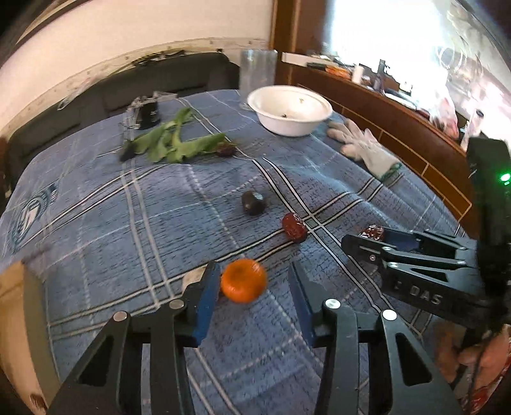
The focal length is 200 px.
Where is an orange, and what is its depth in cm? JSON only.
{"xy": [243, 278], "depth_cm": 13.0}
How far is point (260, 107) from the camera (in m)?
0.314
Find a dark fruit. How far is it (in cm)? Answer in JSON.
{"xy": [293, 225], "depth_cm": 17.3}
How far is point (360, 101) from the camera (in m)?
0.552
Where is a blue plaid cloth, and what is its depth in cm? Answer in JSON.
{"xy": [110, 235], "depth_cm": 16.2}
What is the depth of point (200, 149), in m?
0.256
